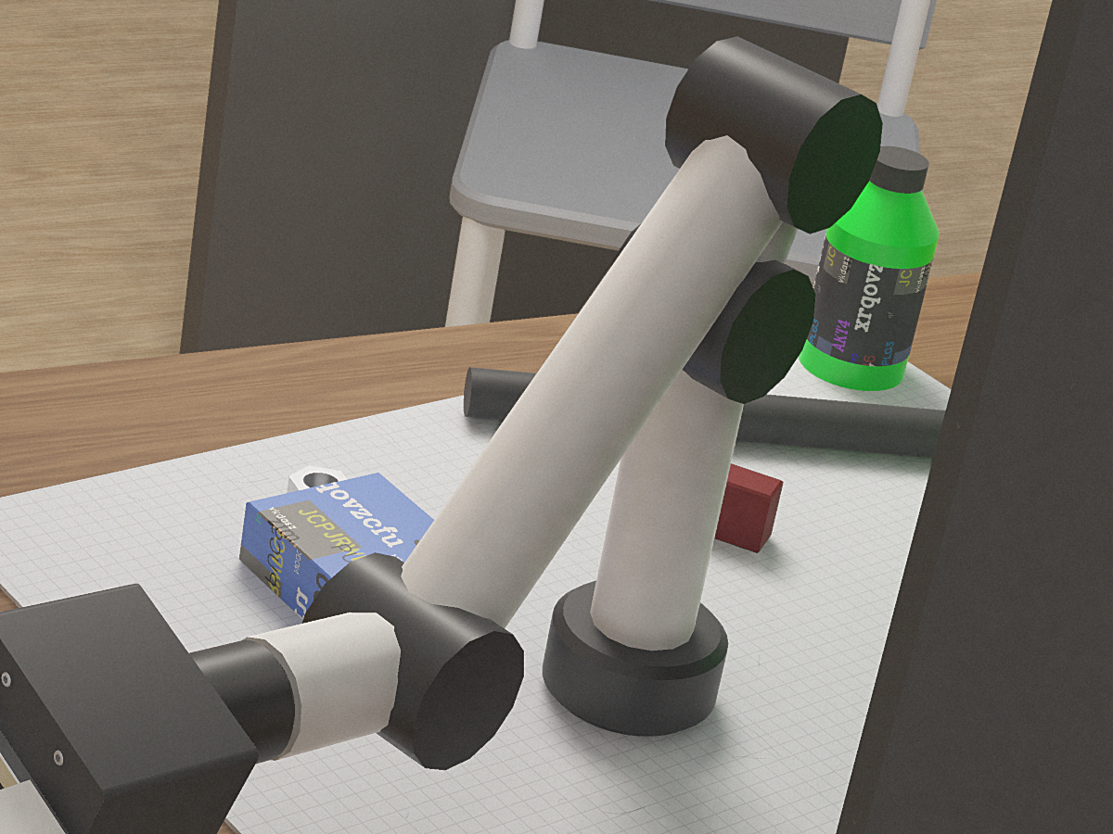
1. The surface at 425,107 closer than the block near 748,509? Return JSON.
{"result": false}
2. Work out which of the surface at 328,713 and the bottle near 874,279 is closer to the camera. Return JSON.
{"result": "surface at 328,713"}
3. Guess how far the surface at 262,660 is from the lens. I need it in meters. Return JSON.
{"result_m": 0.96}
